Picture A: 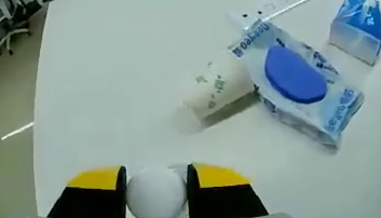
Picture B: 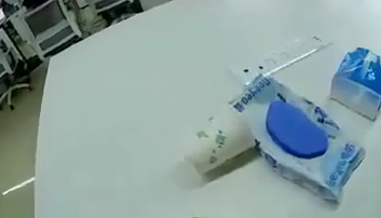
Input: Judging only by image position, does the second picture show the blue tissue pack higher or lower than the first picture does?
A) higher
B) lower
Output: B) lower
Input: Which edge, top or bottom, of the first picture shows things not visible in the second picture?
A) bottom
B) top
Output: A) bottom
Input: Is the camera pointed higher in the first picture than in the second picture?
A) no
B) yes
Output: A) no
